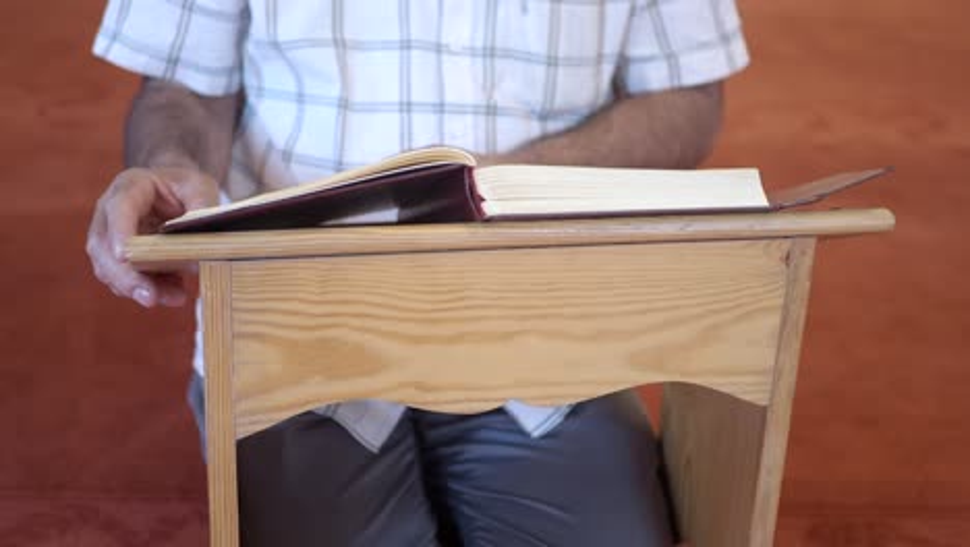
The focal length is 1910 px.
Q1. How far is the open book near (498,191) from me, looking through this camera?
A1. 1.17 metres

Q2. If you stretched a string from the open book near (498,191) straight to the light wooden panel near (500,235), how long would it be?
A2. 0.03 metres

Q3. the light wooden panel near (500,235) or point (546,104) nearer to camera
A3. the light wooden panel near (500,235)

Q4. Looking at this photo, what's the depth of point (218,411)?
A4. 1.23 metres

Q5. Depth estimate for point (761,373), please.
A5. 1.32 metres

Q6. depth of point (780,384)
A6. 1.32 metres

